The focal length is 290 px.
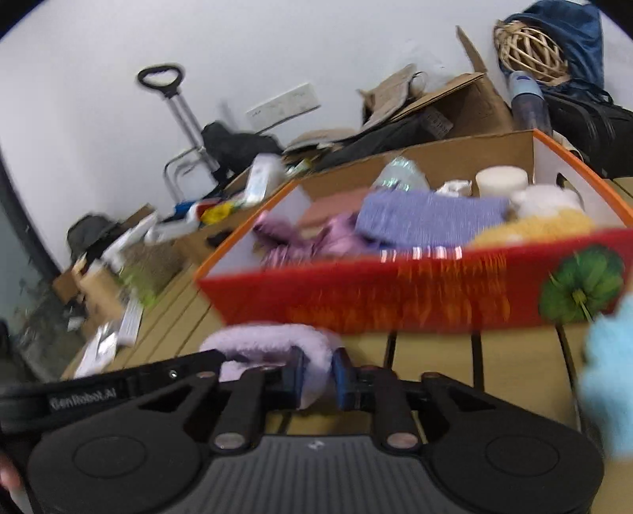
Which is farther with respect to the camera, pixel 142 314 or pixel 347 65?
pixel 347 65

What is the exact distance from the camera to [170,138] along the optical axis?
0.987 meters

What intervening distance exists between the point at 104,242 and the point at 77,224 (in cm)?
28.0

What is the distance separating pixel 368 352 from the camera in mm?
196

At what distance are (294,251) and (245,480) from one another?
0.234 meters

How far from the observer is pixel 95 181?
1.218 metres

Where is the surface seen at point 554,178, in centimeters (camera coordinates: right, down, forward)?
(22.4, -10.2, 19.9)

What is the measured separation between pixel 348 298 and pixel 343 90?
823 mm

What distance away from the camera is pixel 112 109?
92.2cm

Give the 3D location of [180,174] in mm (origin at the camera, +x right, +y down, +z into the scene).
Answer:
(-594, -478, 1104)

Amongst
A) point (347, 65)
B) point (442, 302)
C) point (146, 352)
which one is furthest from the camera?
point (347, 65)

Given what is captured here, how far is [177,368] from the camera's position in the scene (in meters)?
0.166

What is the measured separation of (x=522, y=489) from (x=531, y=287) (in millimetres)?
121

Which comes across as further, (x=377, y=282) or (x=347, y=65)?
(x=347, y=65)

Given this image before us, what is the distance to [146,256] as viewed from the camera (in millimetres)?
471

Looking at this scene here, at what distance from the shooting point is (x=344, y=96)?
0.755 m

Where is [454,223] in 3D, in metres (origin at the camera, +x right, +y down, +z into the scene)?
(0.109, -0.050, 0.215)

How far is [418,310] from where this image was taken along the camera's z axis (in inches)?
6.50

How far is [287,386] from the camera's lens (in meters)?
0.094

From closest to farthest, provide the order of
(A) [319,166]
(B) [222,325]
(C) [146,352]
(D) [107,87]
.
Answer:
(B) [222,325], (C) [146,352], (A) [319,166], (D) [107,87]

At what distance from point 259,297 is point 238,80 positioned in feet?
3.081

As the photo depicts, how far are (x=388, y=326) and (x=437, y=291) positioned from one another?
4.7 cm

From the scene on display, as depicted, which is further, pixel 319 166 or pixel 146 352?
pixel 319 166
